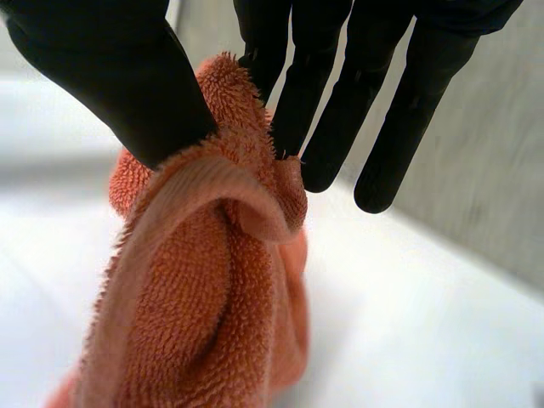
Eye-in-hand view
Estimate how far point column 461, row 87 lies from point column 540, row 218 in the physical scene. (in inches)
Approximately 9 in.
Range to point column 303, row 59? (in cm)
Maybe 13 cm.
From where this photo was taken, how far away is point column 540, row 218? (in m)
Depth: 0.51 m.
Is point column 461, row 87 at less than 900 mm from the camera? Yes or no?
Yes
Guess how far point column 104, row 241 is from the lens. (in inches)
12 in, roughly.
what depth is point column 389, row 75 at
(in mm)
That's 583 mm.
